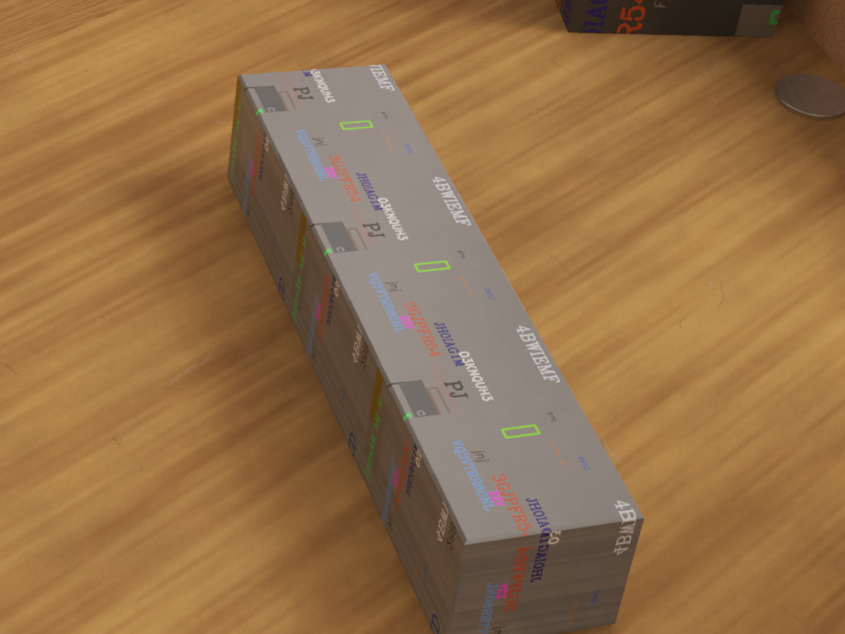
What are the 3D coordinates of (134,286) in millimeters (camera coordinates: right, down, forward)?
(-81, -8, 633)

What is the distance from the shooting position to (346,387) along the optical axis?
589 millimetres

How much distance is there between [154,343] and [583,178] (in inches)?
6.33

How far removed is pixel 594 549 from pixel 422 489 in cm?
4.4

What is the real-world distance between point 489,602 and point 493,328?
79 mm

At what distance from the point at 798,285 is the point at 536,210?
0.269 feet

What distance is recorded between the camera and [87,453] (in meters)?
0.578

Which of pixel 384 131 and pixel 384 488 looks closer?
pixel 384 488

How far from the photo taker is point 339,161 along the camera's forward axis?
62.8cm

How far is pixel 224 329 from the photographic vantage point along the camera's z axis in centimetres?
62.4

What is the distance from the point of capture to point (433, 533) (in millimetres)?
537

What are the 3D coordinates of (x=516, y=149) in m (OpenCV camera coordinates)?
(0.030, -0.053, 0.713)

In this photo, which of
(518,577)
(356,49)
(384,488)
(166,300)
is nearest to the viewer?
(518,577)

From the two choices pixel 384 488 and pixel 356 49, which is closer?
pixel 384 488

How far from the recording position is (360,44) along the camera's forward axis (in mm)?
748

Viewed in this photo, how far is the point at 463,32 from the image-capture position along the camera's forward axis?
0.763 meters

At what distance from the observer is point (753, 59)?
77.5 centimetres
